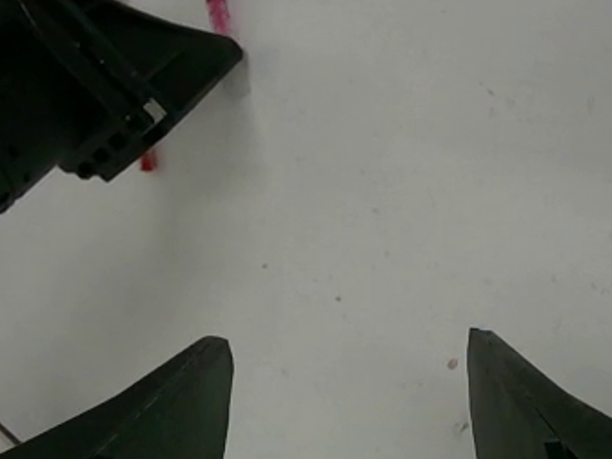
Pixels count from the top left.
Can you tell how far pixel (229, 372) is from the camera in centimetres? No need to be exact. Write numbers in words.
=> fifteen centimetres
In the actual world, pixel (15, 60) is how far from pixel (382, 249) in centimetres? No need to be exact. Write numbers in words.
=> seventeen centimetres
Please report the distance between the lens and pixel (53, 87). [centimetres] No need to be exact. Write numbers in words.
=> thirty-one centimetres
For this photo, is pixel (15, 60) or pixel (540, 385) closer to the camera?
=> pixel (540, 385)
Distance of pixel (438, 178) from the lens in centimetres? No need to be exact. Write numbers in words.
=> thirty-one centimetres
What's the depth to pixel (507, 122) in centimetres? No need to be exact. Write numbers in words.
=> twenty-eight centimetres
